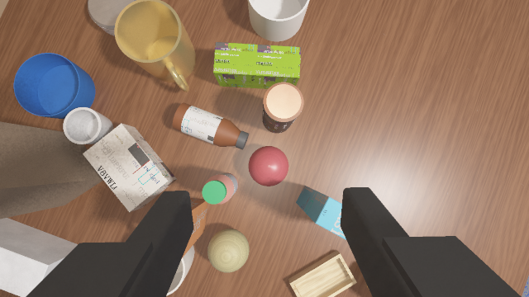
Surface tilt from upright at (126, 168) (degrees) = 90
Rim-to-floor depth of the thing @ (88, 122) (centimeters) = 4.3
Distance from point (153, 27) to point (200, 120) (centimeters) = 17.8
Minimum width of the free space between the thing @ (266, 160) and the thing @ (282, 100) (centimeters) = 2.6
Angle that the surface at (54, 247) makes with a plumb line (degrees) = 0
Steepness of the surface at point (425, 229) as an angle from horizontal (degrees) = 0
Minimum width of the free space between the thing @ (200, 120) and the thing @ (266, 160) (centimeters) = 1.8
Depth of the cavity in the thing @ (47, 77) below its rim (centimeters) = 4.0
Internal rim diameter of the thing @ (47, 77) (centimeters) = 10.2
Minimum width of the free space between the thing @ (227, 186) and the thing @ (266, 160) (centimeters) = 2.6
